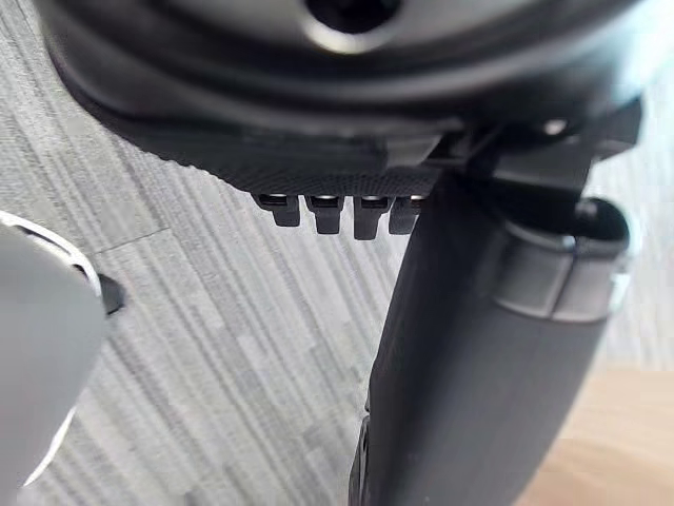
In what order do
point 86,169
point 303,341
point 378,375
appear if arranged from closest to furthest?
1. point 378,375
2. point 86,169
3. point 303,341

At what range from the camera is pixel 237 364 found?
592mm

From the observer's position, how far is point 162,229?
52.6cm

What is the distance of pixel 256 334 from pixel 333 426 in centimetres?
28.1

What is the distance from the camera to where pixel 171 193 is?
0.532 meters

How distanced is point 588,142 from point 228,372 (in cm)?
63.4

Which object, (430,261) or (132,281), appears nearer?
(430,261)

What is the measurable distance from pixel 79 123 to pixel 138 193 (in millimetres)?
122

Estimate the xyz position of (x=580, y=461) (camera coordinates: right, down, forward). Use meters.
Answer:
(0.431, 0.356, 0.581)

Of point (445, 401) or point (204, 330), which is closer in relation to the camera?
point (445, 401)

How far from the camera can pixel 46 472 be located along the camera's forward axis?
17.53 inches

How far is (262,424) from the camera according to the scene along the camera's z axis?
617mm

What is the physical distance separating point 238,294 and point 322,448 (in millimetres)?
385

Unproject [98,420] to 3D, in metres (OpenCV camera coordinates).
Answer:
(-0.385, 0.230, 0.480)

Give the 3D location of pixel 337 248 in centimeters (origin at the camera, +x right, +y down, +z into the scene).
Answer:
(-2.8, -5.0, 71.6)

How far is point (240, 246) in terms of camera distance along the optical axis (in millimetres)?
595

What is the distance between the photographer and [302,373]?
664 millimetres

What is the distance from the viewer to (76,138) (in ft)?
1.528

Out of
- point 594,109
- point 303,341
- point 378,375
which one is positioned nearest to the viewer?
point 594,109

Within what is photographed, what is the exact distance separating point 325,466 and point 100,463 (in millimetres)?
414

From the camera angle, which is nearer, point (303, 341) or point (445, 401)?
point (445, 401)

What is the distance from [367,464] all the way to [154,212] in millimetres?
571

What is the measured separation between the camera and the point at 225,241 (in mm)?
581
